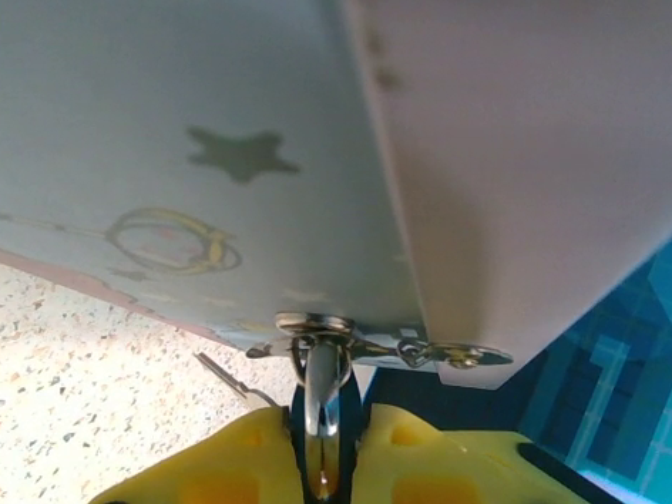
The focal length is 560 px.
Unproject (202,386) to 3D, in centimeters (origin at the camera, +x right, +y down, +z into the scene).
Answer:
(-6.0, 6.0, 24.8)

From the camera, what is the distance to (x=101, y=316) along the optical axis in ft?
0.543

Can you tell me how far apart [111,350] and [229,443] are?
11.5 cm

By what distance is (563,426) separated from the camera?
2.092 ft

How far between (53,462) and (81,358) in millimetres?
36

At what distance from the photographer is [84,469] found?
0.617 feet

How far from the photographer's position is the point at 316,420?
0.074m

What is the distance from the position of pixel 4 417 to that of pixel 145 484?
0.104 metres

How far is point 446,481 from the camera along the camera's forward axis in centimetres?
7.0

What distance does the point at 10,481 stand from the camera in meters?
0.157

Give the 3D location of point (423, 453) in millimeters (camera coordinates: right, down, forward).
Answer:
(12, 27, 75)

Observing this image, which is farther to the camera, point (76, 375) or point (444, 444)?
point (76, 375)

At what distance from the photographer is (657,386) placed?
0.618 metres

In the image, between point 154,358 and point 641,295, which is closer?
point 154,358

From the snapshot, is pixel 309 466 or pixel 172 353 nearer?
pixel 309 466

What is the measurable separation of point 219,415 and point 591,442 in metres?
0.508

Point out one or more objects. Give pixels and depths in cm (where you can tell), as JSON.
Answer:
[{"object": "hasp", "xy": [356, 332]}, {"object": "padlock", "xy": [321, 382], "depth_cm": 7.6}]

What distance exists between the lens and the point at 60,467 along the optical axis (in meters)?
0.175
